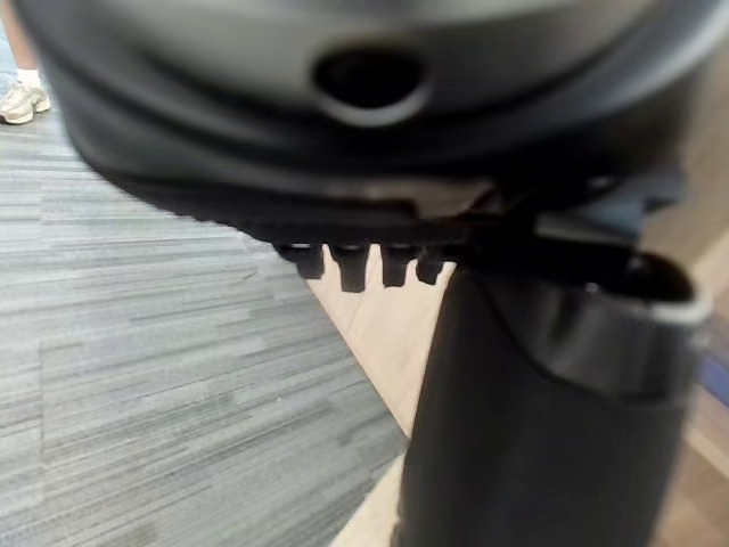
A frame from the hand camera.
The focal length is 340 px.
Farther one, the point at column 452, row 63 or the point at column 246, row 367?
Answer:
The point at column 246, row 367
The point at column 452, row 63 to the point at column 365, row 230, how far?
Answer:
Approx. 0.032 m
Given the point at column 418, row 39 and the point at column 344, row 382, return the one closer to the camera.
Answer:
The point at column 418, row 39
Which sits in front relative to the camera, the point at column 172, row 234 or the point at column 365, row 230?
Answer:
The point at column 365, row 230
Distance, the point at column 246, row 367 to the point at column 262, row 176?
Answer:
Approx. 0.824 m
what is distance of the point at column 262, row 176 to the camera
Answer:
Approx. 0.053 m
